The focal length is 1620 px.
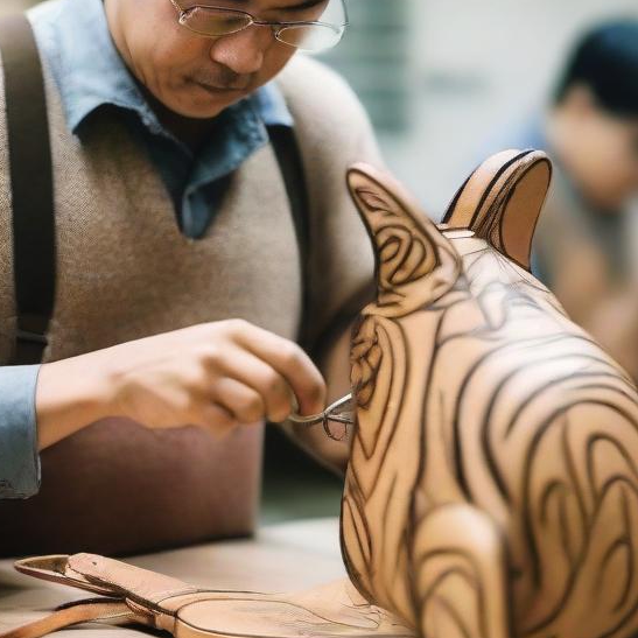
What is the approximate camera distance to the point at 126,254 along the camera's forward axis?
166 centimetres

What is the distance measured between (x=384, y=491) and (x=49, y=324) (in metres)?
0.55

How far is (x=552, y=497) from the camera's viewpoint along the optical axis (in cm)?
111

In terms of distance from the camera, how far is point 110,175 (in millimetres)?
1653

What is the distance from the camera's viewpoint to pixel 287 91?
186 cm

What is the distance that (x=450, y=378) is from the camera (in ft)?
3.84

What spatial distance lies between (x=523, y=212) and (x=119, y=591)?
0.48 metres

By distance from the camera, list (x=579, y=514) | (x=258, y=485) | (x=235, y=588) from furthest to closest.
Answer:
(x=258, y=485) → (x=235, y=588) → (x=579, y=514)

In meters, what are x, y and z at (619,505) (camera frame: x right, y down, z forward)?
(0.21, 0.13, 1.13)

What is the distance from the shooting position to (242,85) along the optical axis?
158cm

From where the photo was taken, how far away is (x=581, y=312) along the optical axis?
11.4 ft

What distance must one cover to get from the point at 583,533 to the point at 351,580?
0.27 metres

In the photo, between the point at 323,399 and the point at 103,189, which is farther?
the point at 103,189

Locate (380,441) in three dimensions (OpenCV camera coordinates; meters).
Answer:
(0.05, 0.09, 1.21)

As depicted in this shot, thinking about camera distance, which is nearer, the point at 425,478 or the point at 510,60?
the point at 425,478

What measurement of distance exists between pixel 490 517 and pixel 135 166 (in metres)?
0.71

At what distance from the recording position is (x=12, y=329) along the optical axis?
5.33 ft

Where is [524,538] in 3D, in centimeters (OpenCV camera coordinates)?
(14, 15, 110)

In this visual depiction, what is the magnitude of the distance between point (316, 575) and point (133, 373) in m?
0.38

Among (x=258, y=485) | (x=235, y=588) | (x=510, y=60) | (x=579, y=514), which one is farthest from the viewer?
(x=510, y=60)

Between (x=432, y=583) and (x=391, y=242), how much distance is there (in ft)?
0.90

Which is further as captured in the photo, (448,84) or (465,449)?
(448,84)

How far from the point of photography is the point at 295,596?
55.0 inches
